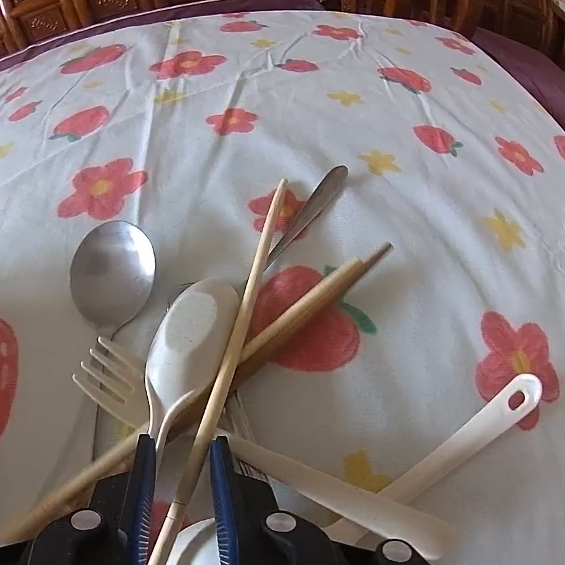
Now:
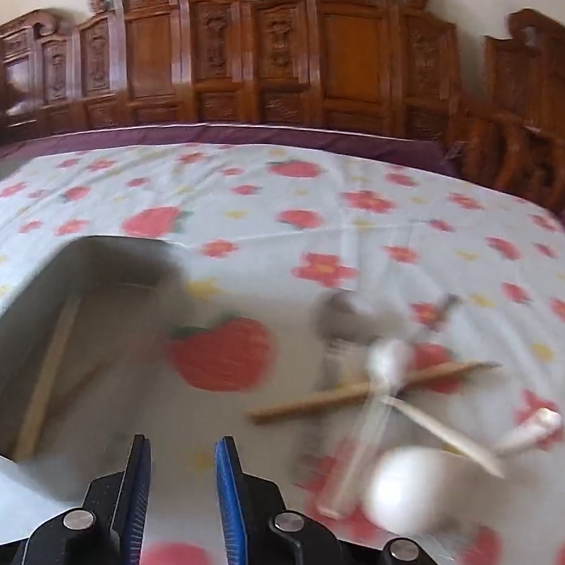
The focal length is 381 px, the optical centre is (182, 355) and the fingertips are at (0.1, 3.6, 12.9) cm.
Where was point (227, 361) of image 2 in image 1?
out of view
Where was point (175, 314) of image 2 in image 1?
out of view
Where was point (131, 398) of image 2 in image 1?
out of view
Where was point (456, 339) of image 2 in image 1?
[338, 240]
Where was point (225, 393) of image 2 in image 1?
out of view
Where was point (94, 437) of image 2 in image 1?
out of view
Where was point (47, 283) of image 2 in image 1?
out of view
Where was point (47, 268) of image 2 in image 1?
out of view
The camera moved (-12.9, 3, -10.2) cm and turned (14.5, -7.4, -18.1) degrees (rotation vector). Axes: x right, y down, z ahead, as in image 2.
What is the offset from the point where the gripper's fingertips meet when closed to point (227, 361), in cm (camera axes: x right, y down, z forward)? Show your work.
Same point in image 1: out of view, so can't triangulate
Depth ≈ 27.7 cm
Right of the camera = (x - centre x) · depth / focal length = (227 - 182) · 27.7 / 381 = 3.3 cm
Down from the camera = (y - centre y) · depth / focal length = (361 - 355) · 27.7 / 381 = 0.4 cm
From the fingertips = (right, down, depth) - fingertips = (3.3, 0.4, 27.7) - (0.1, 3.6, 12.9) = (3.2, -3.2, 14.8) cm
Would closing now pinch that exact spot? no
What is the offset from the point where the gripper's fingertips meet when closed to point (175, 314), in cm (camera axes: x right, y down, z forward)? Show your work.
Same point in image 1: out of view, so can't triangulate
Depth ≈ 29.0 cm
Right of the camera = (x - centre x) · depth / focal length = (175 - 182) · 29.0 / 381 = -0.5 cm
Down from the camera = (y - centre y) · depth / focal length = (314 - 355) · 29.0 / 381 = -3.1 cm
From the fingertips = (right, down, depth) - fingertips = (-0.5, -3.1, 29.0) - (0.1, 3.6, 12.9) = (-0.6, -6.7, 16.1) cm
Would closing now pinch that exact spot? no
